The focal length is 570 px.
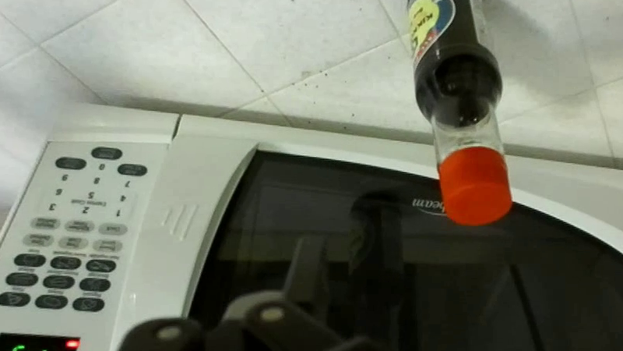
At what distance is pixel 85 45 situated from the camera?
41.3cm

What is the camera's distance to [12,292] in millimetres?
324

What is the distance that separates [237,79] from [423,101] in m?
0.17

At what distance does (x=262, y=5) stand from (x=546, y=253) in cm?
25.9

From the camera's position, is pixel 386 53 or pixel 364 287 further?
pixel 386 53

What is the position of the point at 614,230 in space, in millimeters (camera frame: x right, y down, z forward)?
(219, 40, 394)

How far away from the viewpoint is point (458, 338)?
35.4cm

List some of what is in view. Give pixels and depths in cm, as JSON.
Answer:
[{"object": "dark bottle", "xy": [459, 86], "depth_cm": 28.7}, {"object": "white tiled counter", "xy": [241, 15], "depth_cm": 38.5}, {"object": "white microwave", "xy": [304, 211], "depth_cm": 39.6}]

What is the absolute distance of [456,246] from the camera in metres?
0.39

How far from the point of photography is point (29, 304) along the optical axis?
320 mm

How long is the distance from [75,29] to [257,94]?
0.13 metres

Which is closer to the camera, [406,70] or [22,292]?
[22,292]

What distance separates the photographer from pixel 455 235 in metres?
0.40

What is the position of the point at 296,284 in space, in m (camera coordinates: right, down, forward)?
(-0.003, 0.025, 0.129)

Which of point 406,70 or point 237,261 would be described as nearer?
point 237,261

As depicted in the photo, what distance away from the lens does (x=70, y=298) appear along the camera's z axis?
324 millimetres

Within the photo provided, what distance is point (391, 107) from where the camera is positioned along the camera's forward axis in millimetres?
439
